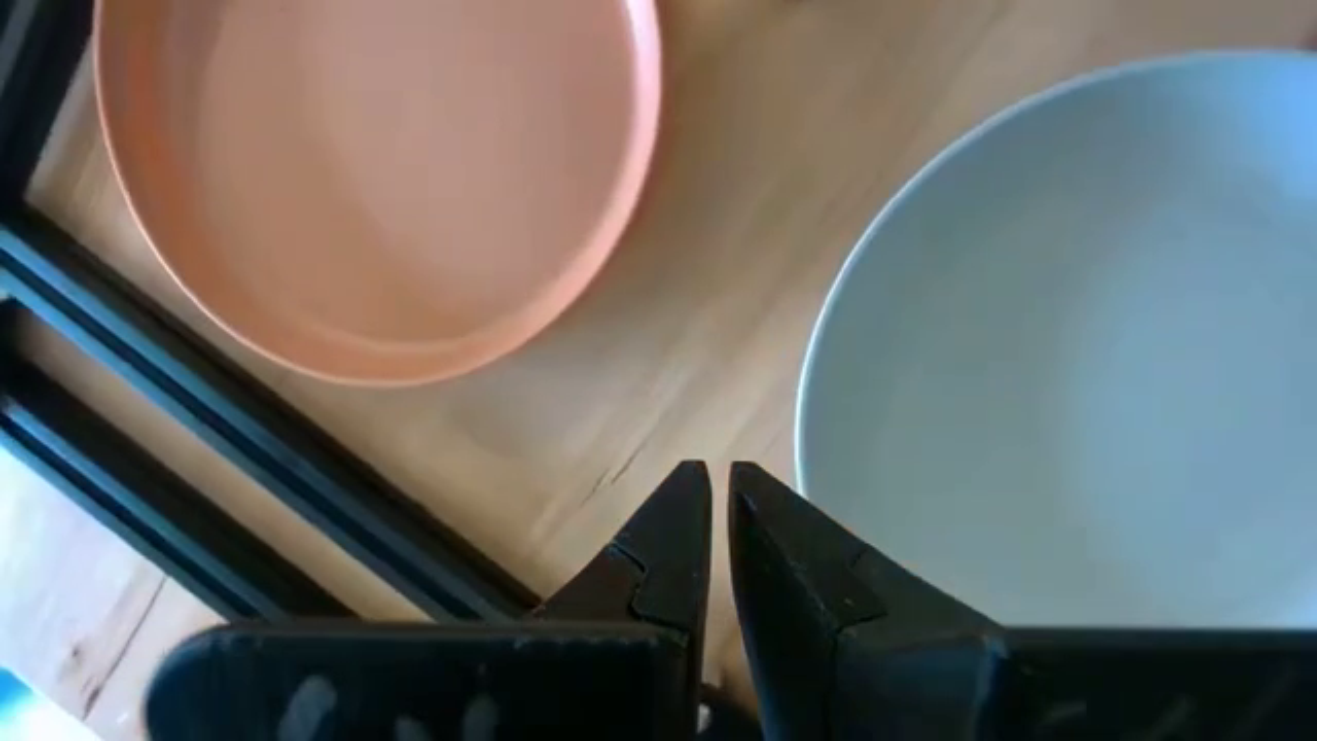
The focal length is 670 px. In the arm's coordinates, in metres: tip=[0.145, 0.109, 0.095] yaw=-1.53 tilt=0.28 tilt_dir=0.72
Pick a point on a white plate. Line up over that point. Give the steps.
White plate: pixel (1058, 414)
Spot straight below the gripper: (757, 392)
Error right in the image ≈ 0.092 m
Error up in the image ≈ -0.005 m
Image right, in the arm's axes = (cos(yaw), sin(yaw)) = (cos(-1.53), sin(-1.53)) = (0.041, -0.999)
Image up, in the arm's axes = (-sin(yaw), cos(yaw)) = (0.999, 0.041)
Move = error right × image right + error up × image up = 0.092 × (0.041, -0.999) + (-0.005) × (0.999, 0.041) = (-0.001, -0.092) m
New position = tip + move = (0.145, 0.109) + (-0.001, -0.092) = (0.144, 0.017) m
Length of the move = √((-0.001)² + (-0.092)²) = 0.092 m
Lined up before the move (within 0.02 m)? 0.092 ≥ 0.02, so no
